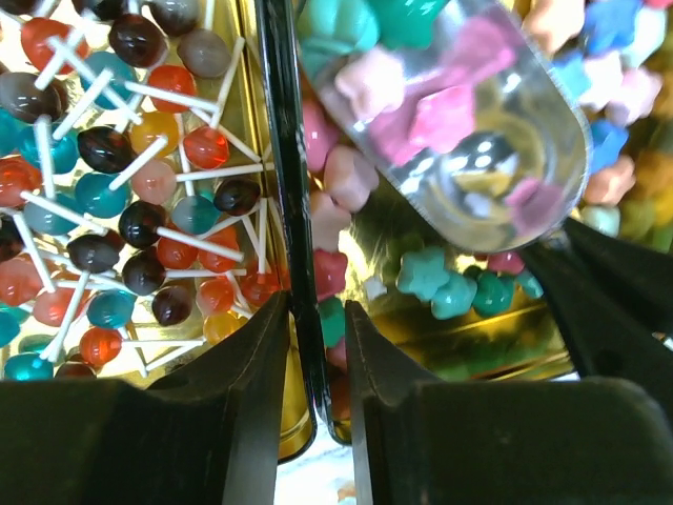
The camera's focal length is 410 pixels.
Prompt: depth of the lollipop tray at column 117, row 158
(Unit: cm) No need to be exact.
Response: About 12 cm

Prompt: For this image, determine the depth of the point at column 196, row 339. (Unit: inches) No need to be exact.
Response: About 6 in

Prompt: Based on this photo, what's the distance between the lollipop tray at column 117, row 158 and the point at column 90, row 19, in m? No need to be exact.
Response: About 0.04 m

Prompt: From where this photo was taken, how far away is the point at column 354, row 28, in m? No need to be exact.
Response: About 0.12 m

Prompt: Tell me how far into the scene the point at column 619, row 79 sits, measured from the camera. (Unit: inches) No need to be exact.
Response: About 7 in

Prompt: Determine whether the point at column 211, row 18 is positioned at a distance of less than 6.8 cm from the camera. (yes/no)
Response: No

